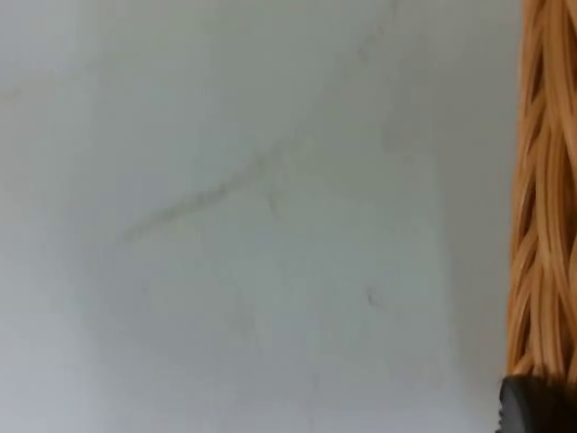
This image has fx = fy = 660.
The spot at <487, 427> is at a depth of 0.24 m.
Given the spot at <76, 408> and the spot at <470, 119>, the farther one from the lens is the spot at <470, 119>.
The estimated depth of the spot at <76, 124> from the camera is 0.21 m.
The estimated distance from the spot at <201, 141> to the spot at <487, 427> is 0.15 m.
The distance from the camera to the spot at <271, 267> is 0.22 m.
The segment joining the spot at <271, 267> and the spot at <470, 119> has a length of 0.09 m.
